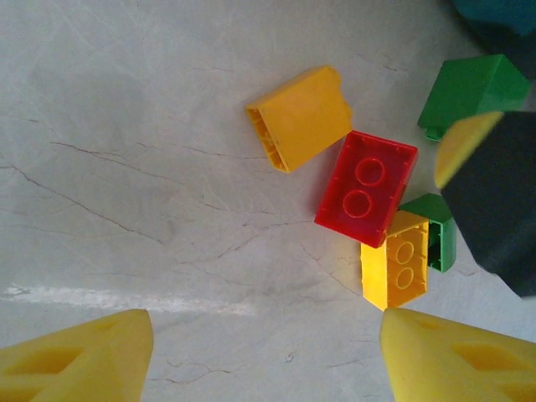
Prompt: To separate the green brick at (482, 84) from the orange-yellow brick at (394, 268) by inserting the gripper between them, on which side of the green brick at (482, 84) does it enter in the image, left or right?
Response: Left.

Prompt: If the robot exchanged the positions of the red lego at (369, 180) and the green brick at (482, 84), would the red lego at (369, 180) appear on the right or left of the green brick at (482, 84)?
Response: Right.

Prompt: If the image were mistakenly rotated 180 degrees, which side of centre would the red lego at (369, 180) land on, right or left?
Response: Left.

Prompt: If you index the photo as a matrix with rows counted from the top, does the orange-yellow brick at (394, 268) sit in a later row than the red lego at (369, 180)?
Response: Yes.

